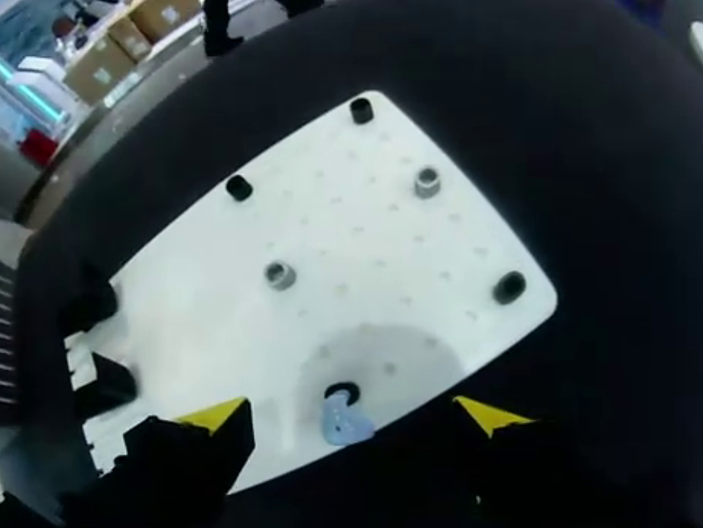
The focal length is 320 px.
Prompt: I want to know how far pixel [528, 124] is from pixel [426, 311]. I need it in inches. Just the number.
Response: 5.0

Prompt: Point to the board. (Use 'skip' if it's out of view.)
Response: [384, 239]

